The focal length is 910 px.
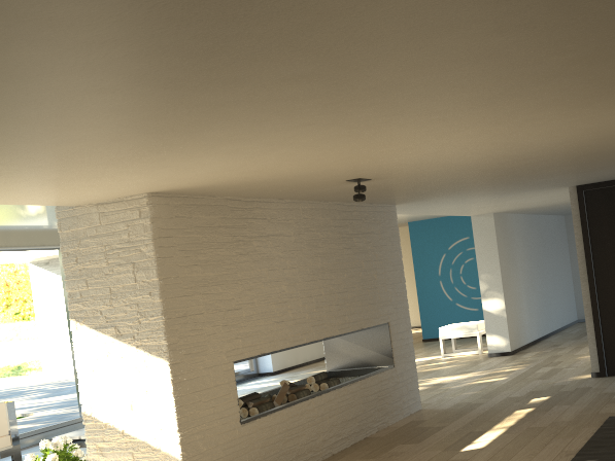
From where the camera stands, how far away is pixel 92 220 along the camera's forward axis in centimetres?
553

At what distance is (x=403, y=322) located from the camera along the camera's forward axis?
842 cm

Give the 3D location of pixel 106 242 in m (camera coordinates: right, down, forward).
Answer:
(-1.18, 0.07, 5.48)

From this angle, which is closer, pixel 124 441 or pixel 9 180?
pixel 9 180

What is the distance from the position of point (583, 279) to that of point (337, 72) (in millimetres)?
6810

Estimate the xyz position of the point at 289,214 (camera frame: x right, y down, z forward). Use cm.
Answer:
(-13, -12, 678)

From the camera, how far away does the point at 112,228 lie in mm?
5457

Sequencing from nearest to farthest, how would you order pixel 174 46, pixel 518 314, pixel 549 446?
pixel 174 46
pixel 549 446
pixel 518 314

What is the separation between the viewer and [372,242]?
26.4 ft

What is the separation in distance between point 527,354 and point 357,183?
22.3ft

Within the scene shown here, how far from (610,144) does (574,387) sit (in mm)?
3523

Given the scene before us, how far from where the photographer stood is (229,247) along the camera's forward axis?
6001 millimetres

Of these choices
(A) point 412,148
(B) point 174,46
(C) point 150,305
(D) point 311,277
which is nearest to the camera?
(B) point 174,46

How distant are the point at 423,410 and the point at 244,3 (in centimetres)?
683

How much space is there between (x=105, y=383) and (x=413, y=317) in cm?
1553

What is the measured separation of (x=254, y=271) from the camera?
6.24 metres

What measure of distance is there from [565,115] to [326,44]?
2.15m

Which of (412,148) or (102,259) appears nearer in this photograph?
(412,148)

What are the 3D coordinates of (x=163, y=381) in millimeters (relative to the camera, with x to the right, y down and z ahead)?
(-830, 873, 5303)

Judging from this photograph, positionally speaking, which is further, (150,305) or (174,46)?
(150,305)

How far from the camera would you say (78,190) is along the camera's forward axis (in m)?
4.91

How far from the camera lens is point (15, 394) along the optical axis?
9.61m

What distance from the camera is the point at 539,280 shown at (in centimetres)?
1402
